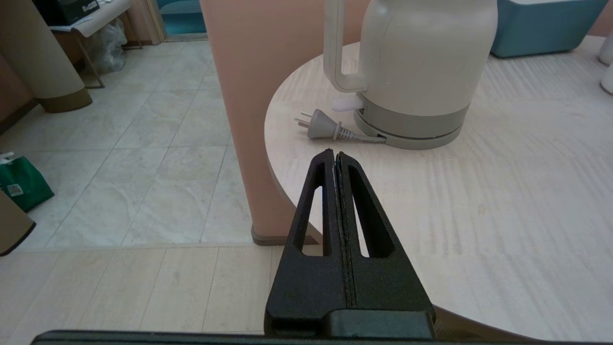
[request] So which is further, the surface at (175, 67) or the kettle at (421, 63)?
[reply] surface at (175, 67)
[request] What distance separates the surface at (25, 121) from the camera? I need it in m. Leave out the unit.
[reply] 1.847
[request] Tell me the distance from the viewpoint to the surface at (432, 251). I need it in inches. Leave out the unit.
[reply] 11.2
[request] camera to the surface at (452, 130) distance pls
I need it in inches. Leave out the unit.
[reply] 15.1
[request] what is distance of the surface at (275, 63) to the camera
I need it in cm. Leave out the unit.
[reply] 72.3
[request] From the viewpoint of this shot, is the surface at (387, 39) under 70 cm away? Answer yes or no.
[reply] yes
